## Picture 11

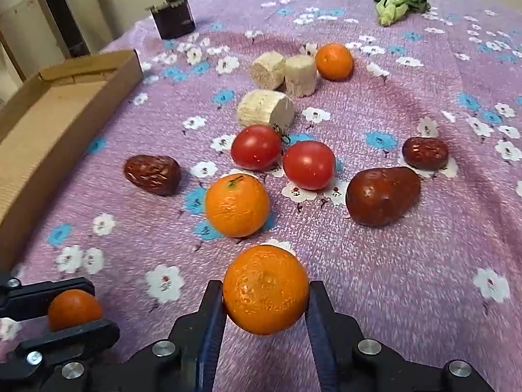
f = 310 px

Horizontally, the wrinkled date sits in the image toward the left.
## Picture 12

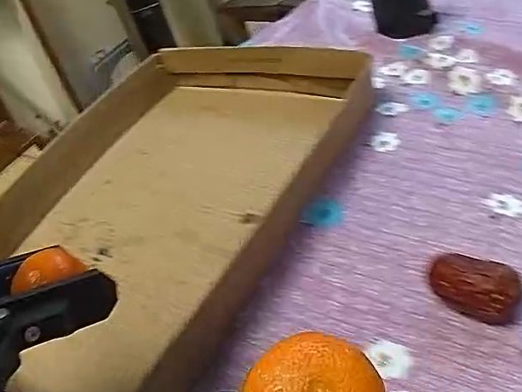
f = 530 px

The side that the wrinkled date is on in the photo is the right.
